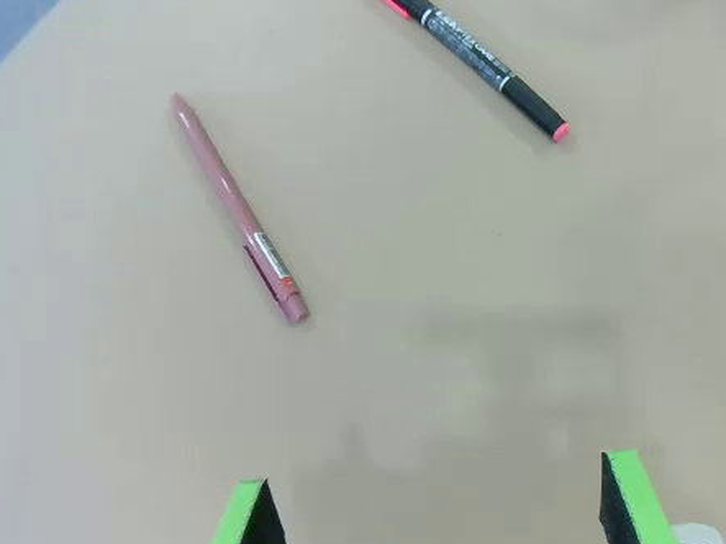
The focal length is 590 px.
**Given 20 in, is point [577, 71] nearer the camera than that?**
Yes.

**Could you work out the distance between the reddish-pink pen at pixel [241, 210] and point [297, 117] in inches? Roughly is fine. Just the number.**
2

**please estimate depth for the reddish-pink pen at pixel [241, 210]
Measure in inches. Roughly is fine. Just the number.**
11

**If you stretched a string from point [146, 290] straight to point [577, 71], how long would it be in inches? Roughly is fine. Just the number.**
9

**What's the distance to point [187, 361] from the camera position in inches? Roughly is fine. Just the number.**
11

